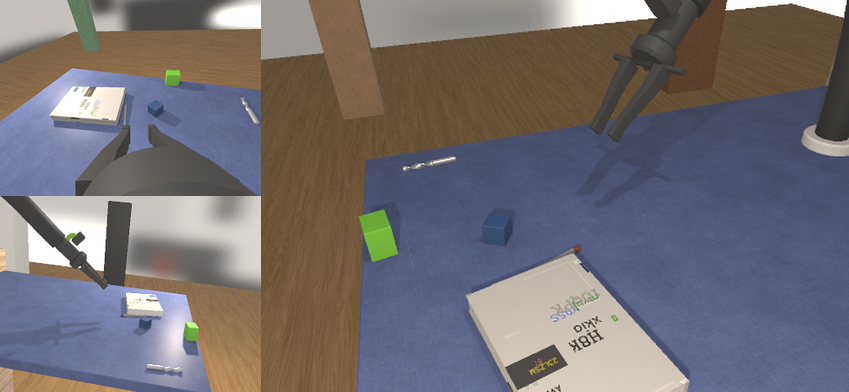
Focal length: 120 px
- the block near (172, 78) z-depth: 0.406 metres
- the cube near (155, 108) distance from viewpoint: 0.317 metres
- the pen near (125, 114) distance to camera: 0.339 metres
